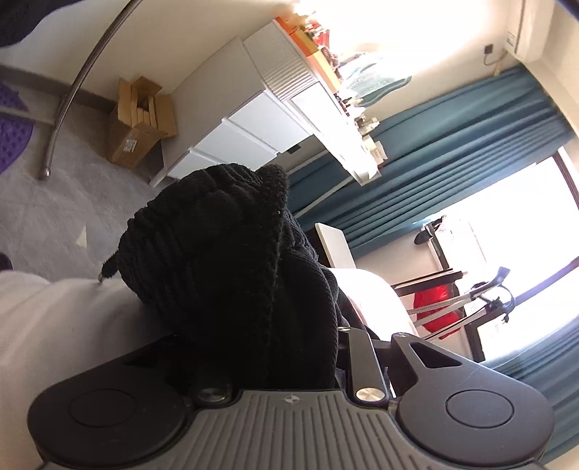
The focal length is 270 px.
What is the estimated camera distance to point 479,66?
4.058 ft

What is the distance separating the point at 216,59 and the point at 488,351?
240.6 centimetres

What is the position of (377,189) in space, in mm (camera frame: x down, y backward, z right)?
(-437, -1778, 597)

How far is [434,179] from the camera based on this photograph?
5.256 ft

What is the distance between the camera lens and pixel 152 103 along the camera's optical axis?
88.8 centimetres

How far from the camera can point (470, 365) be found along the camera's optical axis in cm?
6.5

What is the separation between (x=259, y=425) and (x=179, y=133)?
1.097m

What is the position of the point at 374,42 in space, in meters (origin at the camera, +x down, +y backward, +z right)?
(-1.056, -1.008, 0.419)

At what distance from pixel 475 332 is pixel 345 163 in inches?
58.88

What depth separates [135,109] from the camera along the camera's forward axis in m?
0.797

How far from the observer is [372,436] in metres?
0.046

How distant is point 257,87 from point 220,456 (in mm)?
928

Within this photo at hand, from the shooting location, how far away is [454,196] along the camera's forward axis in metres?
1.535

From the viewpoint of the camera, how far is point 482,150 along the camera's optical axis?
4.702ft

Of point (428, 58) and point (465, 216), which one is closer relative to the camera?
point (428, 58)

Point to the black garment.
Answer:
(231,260)

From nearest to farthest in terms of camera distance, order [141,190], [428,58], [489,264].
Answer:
[141,190]
[428,58]
[489,264]

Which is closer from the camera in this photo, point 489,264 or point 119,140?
point 119,140
